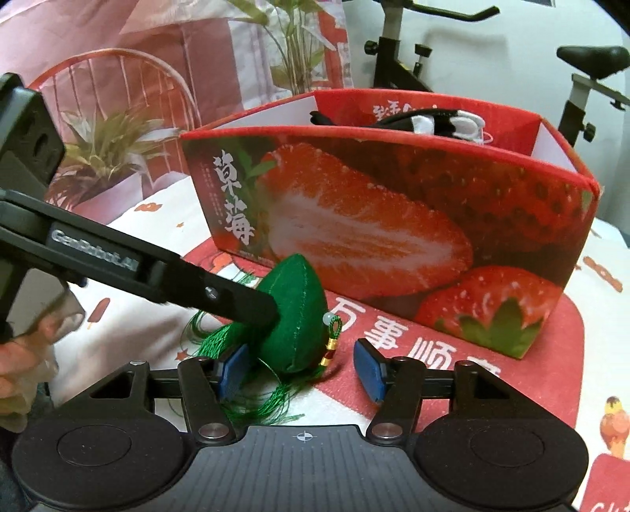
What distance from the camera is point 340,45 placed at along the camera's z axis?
0.641 meters

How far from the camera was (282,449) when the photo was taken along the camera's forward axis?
0.173 ft

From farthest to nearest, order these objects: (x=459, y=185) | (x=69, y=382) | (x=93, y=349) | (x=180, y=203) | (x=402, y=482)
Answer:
(x=180, y=203) > (x=93, y=349) > (x=69, y=382) > (x=459, y=185) > (x=402, y=482)

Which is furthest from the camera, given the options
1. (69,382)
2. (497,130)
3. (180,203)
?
(180,203)

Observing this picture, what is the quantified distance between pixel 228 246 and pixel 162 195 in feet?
0.934

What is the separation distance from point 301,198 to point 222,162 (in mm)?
78

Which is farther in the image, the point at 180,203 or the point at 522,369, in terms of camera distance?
the point at 180,203

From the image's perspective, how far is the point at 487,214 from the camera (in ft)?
0.395

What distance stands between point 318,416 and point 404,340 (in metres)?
0.078

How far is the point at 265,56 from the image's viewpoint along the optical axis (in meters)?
0.523

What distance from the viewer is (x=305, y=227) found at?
0.679ft

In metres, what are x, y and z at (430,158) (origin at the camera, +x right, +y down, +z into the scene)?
(0.062, -0.056, 0.123)

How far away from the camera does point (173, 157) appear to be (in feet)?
1.619

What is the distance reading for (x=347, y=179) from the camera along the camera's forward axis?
161 mm

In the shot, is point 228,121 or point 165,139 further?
point 165,139

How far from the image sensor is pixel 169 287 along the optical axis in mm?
112

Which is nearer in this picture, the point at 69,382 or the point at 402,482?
the point at 402,482

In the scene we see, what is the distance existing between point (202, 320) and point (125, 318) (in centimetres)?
9.2

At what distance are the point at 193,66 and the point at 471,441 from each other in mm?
625

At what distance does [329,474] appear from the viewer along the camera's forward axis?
0.148ft

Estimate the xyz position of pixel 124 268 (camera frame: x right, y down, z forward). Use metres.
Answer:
(-0.071, -0.003, 0.103)

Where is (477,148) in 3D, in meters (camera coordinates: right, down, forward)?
(0.079, -0.057, 0.106)

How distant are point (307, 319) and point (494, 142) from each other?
0.299 metres
